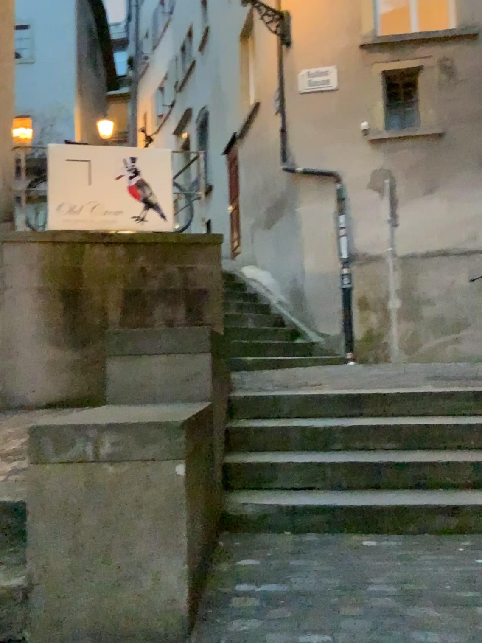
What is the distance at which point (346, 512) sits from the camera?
329cm

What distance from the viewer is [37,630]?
80.9 inches

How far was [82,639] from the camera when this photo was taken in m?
2.04

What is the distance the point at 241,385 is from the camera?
15.1ft

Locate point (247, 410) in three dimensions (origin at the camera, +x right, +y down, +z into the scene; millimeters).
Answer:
(41, 563, 4283)

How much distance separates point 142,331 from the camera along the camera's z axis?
3.21 m

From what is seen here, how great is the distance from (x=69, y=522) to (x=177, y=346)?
1.17 m

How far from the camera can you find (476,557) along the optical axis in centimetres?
276

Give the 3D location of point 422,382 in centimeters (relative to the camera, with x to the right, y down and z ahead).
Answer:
(115, 38, 429)

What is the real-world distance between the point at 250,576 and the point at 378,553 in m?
0.58

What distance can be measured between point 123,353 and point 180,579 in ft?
4.28

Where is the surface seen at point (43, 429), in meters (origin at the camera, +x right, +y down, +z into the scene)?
(-0.62, 0.34, 2.16)

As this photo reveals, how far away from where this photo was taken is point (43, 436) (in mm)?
2138

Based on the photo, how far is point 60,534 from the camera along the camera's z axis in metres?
2.09

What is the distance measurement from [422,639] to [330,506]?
1.33 meters

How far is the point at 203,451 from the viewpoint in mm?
2741
